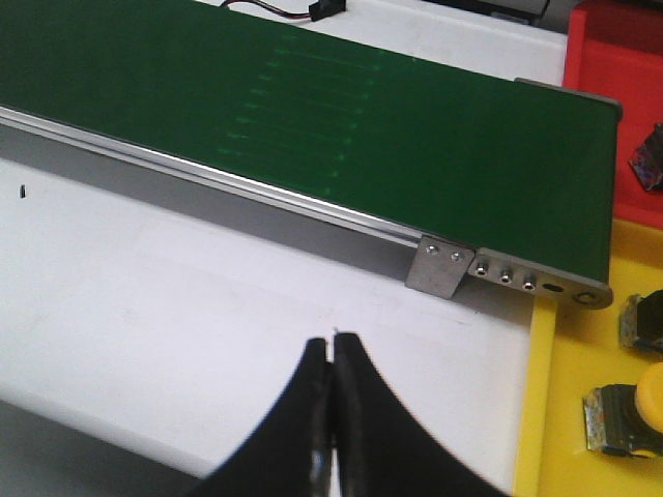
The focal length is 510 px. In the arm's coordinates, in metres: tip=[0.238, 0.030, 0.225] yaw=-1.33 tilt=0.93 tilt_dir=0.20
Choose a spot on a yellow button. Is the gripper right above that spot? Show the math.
Yellow button: pixel (650, 385)
Going straight down, the gripper lands at: (323, 494)
Offset right in the image ≈ 0.163 m
Offset up in the image ≈ 0.040 m
Image right, in the arm's axes = (cos(yaw), sin(yaw)) = (cos(-1.33), sin(-1.33)) = (0.238, -0.971)
Image up, in the arm's axes = (-sin(yaw), cos(yaw)) = (0.971, 0.238)
Move = offset right × image right + offset up × image up = 0.163 × (0.238, -0.971) + 0.040 × (0.971, 0.238) = (0.078, -0.149) m
Target = tip + move = (0.238, 0.030) + (0.078, -0.149) = (0.316, -0.119) m
Length of the move = √(0.078² + (-0.149)²) = 0.168 m
Lined up (within 0.02 m)? 0.168 ≥ 0.02, so no
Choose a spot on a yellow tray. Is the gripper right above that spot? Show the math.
Yellow tray: pixel (576, 354)
Going straight down, the gripper lands at: (323, 494)
Offset right in the image ≈ 0.170 m
Offset up in the image ≈ 0.083 m
Image right, in the arm's axes = (cos(yaw), sin(yaw)) = (cos(-1.33), sin(-1.33)) = (0.238, -0.971)
Image up, in the arm's axes = (-sin(yaw), cos(yaw)) = (0.971, 0.238)
Move = offset right × image right + offset up × image up = 0.170 × (0.238, -0.971) + 0.083 × (0.971, 0.238) = (0.121, -0.145) m
Target = tip + move = (0.238, 0.030) + (0.121, -0.145) = (0.359, -0.115) m
Length of the move = √(0.121² + (-0.145)²) = 0.189 m
Lined up (within 0.02 m)? 0.189 ≥ 0.02, so no
